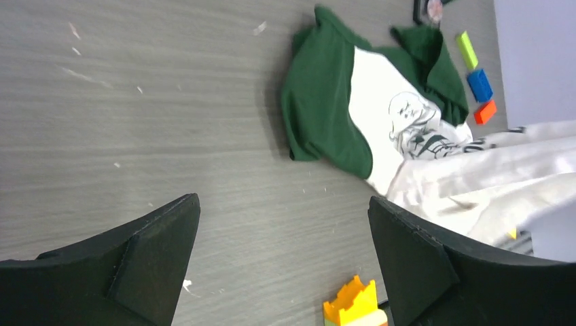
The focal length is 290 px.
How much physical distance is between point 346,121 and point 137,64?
0.760 feet

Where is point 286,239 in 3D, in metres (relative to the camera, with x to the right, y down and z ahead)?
(-0.001, 0.088, 0.343)

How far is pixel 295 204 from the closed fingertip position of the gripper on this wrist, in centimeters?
20.7

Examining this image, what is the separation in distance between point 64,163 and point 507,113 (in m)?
0.89

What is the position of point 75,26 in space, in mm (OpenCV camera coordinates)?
(-181, -116, 247)

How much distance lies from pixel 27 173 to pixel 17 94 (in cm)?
6.2

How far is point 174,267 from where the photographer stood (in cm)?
11.6

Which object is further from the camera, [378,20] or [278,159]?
[378,20]

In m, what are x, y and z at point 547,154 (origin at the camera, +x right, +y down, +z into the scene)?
(0.279, -0.010, 0.312)

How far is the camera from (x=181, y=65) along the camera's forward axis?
290 mm

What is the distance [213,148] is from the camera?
304mm

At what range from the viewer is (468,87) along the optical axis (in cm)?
61.6

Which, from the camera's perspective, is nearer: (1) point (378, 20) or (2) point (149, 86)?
(2) point (149, 86)

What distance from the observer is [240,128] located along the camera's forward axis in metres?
0.32

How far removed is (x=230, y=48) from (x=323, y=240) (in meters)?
0.25

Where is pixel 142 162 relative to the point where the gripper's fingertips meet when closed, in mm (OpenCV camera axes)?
(-129, -19, 117)

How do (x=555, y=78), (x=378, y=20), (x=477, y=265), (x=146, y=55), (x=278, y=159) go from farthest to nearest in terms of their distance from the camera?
(x=555, y=78)
(x=378, y=20)
(x=278, y=159)
(x=146, y=55)
(x=477, y=265)

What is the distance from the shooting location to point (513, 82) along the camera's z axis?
71.9cm

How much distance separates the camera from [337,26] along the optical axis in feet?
1.22

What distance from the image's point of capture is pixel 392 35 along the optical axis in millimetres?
486

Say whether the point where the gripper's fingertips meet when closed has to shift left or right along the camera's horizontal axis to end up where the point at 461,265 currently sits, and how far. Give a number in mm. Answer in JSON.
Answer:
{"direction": "right", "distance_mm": 45}

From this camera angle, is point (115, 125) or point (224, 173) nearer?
point (115, 125)

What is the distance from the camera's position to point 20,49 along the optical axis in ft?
0.74

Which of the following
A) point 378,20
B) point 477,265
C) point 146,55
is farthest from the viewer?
point 378,20

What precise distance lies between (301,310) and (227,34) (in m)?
0.33

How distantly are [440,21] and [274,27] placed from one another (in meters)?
0.40

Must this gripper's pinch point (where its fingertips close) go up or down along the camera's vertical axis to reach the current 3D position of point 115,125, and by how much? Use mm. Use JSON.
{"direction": "up", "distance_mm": 52}
